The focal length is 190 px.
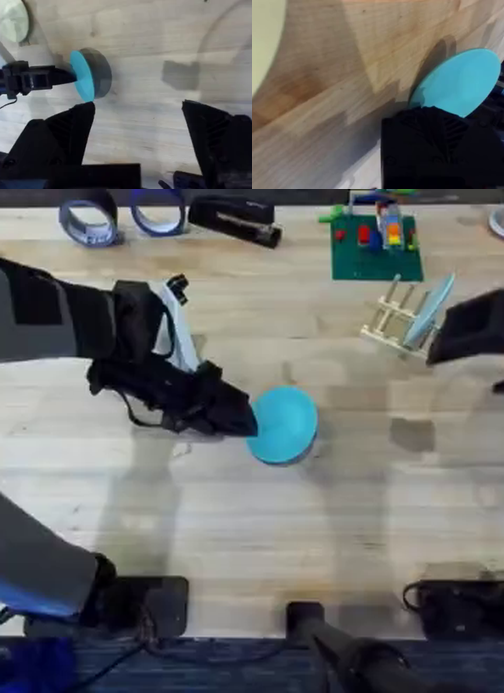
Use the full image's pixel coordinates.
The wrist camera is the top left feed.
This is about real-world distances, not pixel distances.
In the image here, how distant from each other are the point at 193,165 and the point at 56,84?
32.3 centimetres

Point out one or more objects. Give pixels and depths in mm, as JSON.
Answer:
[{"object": "yellow plate", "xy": [13, 13], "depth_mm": 483}]

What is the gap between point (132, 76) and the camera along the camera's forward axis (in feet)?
1.25

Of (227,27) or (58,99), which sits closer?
(227,27)

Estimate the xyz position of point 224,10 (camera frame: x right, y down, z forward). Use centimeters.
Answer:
(14.7, -12.5, 27.6)

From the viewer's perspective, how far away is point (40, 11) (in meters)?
0.45

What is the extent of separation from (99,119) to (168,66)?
21.3 centimetres

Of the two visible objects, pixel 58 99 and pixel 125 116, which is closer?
pixel 125 116

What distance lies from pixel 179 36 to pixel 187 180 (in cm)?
27.9

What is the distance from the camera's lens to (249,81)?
0.29 metres

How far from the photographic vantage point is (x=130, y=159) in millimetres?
452

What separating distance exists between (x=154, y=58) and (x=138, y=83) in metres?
0.06

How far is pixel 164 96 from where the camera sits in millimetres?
362

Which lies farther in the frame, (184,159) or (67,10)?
(67,10)

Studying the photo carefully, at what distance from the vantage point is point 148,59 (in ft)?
1.16

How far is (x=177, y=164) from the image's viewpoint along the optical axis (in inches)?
15.50

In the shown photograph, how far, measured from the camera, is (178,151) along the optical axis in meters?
0.38

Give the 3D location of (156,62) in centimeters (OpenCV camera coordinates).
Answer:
(5.7, -5.9, 35.0)
